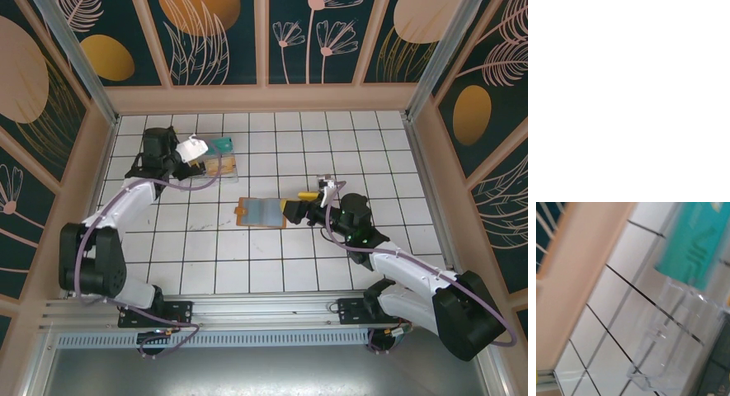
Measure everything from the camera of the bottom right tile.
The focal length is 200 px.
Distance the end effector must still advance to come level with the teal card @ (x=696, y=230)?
about 4.2 in
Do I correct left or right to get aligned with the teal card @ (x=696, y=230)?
right
